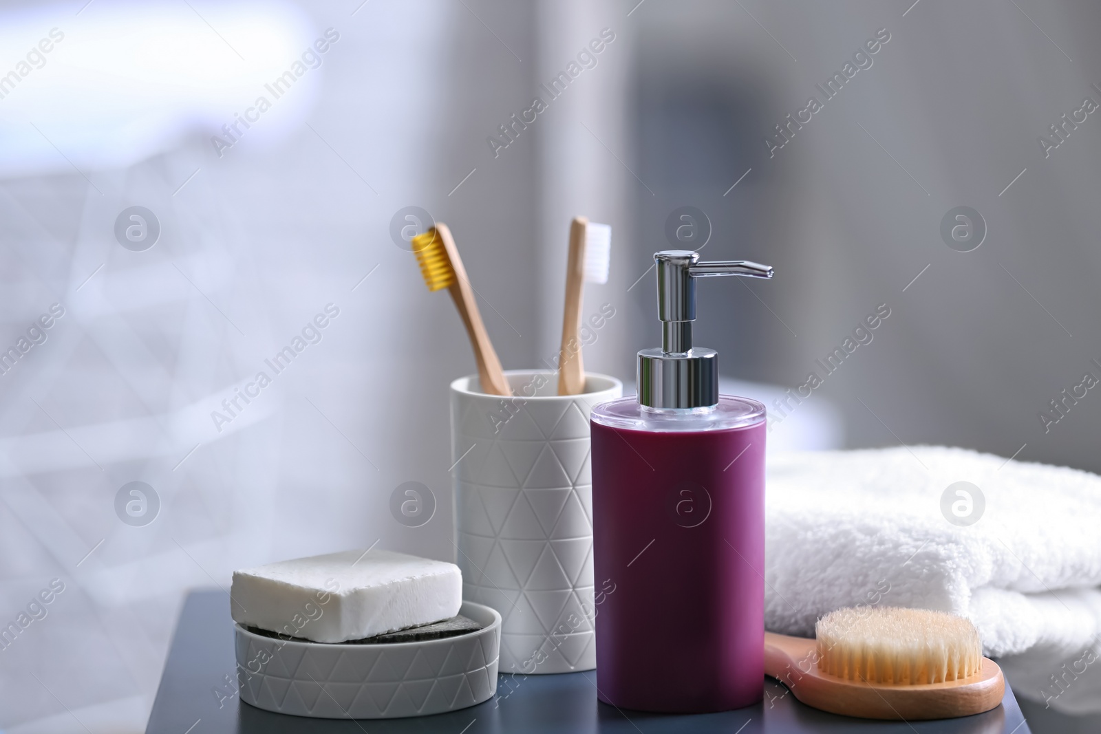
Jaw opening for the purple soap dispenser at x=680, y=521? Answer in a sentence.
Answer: From the image, the width of the purple soap dispenser at x=680, y=521 is estimated at 6.6 cm.
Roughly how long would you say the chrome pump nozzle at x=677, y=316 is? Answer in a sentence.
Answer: Physically, the chrome pump nozzle at x=677, y=316 is about 6.2 cm in length.
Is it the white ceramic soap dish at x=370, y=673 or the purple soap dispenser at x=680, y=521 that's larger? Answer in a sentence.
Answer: In reality, between the white ceramic soap dish at x=370, y=673 and the purple soap dispenser at x=680, y=521, the bigger object is the purple soap dispenser.
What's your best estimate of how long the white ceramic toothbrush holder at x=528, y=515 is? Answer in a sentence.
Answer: Based on the photo, the length of the white ceramic toothbrush holder at x=528, y=515 is estimated at 12.8 cm.
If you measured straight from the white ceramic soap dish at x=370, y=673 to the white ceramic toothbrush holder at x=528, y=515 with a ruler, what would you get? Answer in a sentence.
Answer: The distance separating the white ceramic soap dish at x=370, y=673 and the white ceramic toothbrush holder at x=528, y=515 is roughly 9.6 cm.
